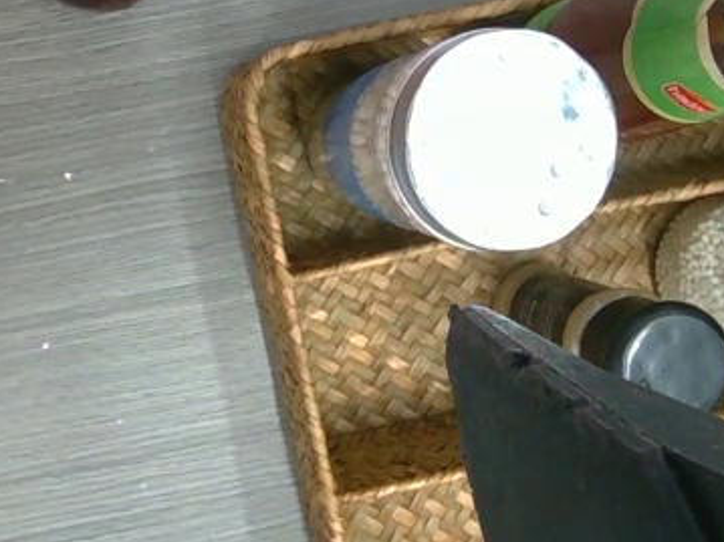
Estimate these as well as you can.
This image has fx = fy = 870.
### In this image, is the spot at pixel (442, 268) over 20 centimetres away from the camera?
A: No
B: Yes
B

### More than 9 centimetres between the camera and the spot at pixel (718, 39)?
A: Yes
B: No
A

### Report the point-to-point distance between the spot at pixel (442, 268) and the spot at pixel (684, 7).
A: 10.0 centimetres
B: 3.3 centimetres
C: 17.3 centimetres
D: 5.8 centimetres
C

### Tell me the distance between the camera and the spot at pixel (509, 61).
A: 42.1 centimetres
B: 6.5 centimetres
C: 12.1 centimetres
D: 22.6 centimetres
D

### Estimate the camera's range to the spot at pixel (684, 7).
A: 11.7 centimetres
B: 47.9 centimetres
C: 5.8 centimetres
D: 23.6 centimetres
D

